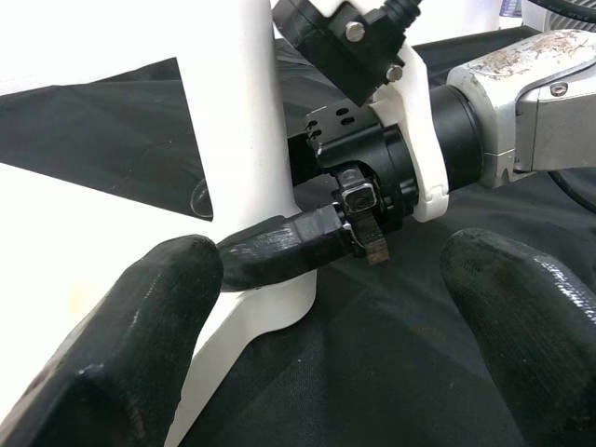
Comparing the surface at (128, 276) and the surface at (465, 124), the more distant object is the surface at (465, 124).
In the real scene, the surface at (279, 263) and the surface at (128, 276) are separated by 5.2 centimetres, point to point.
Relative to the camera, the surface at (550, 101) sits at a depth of 12.7 centimetres.
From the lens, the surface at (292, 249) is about 11.5 centimetres away.
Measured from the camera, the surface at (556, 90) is 12.7 centimetres away.
